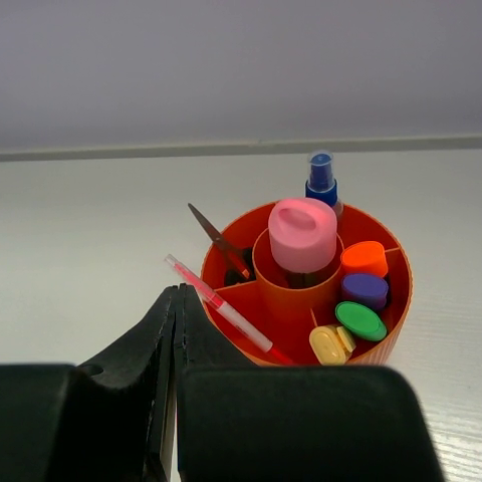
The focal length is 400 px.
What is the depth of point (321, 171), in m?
0.262
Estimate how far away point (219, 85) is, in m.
0.516
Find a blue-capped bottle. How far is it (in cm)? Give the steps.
Location: (322, 183)
Edges: (305, 189), (337, 183)
Size in pixels = √((337 - 305)² + (189 - 183)²) = 33 px
True size ≈ 2.1 cm
Distance = focal length × true size / size in pixels = 400 × 2.1 / 33 = 25.5 cm
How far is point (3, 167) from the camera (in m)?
0.665
